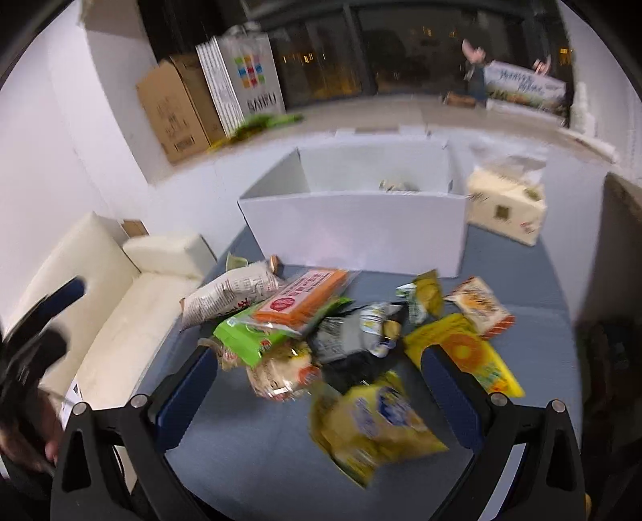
Checking: how far is the box at (361, 237) from my camera right now in millimetres? Not visible? Then just say "absent".

281

Say how much deeper the surface at (177, 228) sits than the surface at (383, 441). Answer in millimetres.

706

Estimate the real-world distance between the surface at (138, 425) and the surface at (298, 323). Answer in millimetres.

175

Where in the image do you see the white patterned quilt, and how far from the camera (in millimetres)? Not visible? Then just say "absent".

absent

distance from camera to the tissue pack in millimetres? Not visible? Then just say "absent".

270

For this image, determine the depth of the grey packet at (349, 328). Answer in millimetres. Not visible? Then just say "absent".

203

